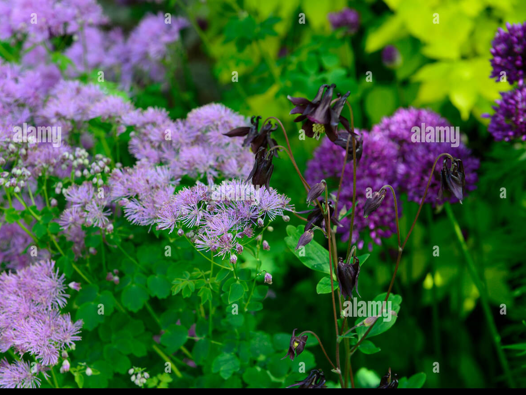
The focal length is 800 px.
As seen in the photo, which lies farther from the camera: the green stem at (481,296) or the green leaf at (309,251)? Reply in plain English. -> Of the pair the green stem at (481,296) and the green leaf at (309,251), the one farther out is the green stem.
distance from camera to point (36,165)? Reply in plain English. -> Point (36,165) lies at roughly 52.5 cm from the camera.
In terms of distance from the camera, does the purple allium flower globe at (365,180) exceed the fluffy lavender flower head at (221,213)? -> yep
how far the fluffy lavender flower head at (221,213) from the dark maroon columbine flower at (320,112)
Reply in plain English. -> As the crow flies, the fluffy lavender flower head at (221,213) to the dark maroon columbine flower at (320,112) is 8.2 cm.
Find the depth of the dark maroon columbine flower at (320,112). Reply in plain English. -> In camera coordinates, the dark maroon columbine flower at (320,112) has a depth of 42.4 cm.
